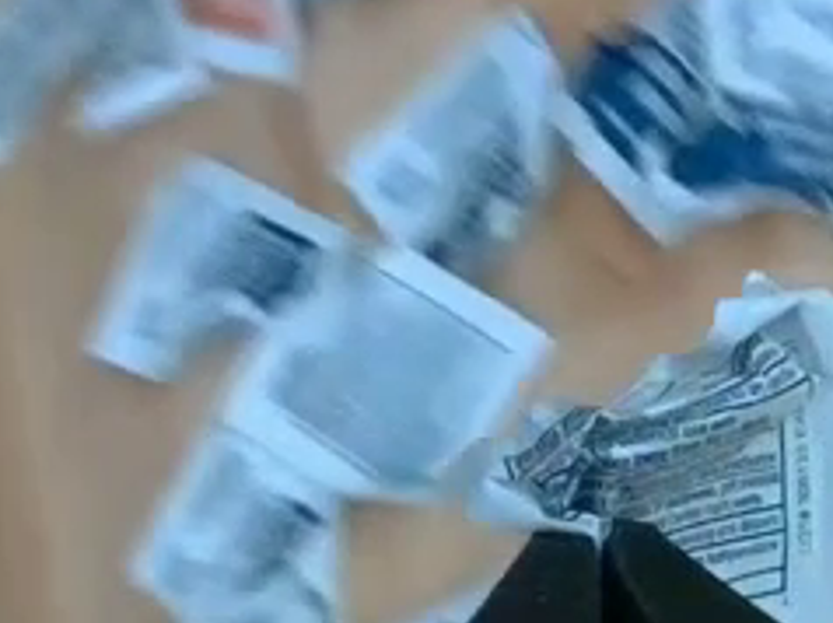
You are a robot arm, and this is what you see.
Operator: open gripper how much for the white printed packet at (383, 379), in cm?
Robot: 4.8 centimeters.
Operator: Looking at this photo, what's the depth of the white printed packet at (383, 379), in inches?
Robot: 8.7 inches.
